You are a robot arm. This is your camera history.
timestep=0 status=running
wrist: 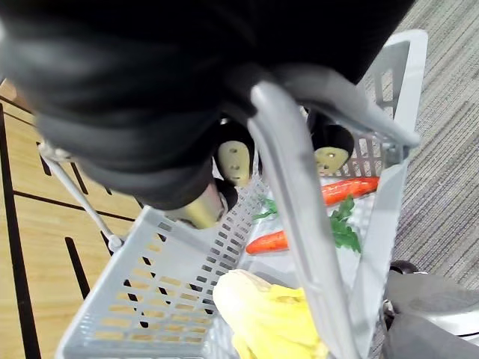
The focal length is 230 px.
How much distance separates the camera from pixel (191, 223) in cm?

Somewhere near 9.9 cm.

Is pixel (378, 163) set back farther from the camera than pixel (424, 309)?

Yep.

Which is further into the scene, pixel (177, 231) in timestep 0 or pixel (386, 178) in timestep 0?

My answer is pixel (177, 231) in timestep 0.

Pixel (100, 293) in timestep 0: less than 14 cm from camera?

Nope.

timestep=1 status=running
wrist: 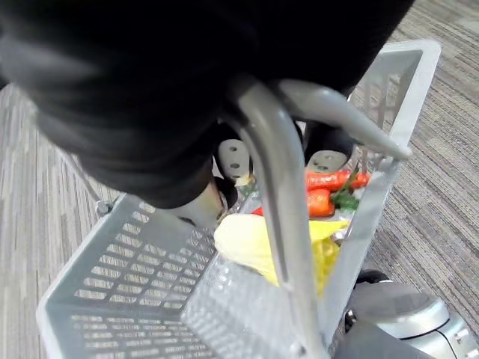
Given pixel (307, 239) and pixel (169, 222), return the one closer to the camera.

Pixel (307, 239) is closer to the camera.

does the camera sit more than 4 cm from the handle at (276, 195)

Yep.

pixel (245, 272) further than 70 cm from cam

Nope.

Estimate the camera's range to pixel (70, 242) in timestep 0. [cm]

It's roughly 54.2 cm from the lens.

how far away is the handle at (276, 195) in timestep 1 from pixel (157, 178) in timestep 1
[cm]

Looks like 3.5 cm.

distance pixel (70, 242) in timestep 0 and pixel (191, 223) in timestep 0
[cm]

About 59.1 cm.

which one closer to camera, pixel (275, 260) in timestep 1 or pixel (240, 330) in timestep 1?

I'd say pixel (275, 260) in timestep 1.

